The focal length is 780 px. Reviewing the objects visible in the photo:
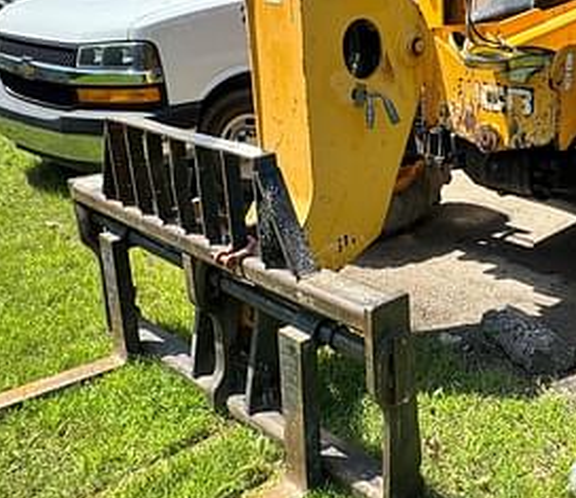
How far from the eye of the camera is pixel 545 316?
13.9ft

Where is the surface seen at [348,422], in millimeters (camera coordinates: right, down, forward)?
(254, 729, 3215)

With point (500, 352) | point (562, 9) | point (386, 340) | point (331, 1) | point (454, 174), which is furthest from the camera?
point (454, 174)

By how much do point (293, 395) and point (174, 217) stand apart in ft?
3.27

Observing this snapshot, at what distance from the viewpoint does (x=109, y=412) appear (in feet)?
11.2

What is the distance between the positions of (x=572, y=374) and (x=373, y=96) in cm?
156

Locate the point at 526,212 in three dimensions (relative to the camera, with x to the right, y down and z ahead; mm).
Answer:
(1794, -262, 5834)

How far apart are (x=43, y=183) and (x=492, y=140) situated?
14.3ft

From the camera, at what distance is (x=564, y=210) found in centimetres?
580

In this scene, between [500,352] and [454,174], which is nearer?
[500,352]

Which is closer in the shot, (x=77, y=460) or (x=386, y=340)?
(x=386, y=340)

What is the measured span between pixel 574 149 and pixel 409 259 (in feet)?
4.38

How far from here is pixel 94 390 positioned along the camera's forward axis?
3.56 meters

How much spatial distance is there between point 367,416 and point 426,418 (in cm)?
25

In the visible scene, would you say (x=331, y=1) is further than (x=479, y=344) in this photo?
No

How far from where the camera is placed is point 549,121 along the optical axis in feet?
12.7

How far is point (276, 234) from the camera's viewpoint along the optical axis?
2740mm

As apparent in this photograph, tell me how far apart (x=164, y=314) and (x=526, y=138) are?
6.94ft

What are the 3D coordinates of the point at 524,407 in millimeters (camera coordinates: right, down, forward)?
(1004, 676, 3233)

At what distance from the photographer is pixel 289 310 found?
2786mm

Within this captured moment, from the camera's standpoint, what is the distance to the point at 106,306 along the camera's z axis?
3791 millimetres

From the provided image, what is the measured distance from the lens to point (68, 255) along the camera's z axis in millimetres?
5269

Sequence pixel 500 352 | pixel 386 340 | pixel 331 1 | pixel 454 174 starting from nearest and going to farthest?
pixel 386 340, pixel 331 1, pixel 500 352, pixel 454 174
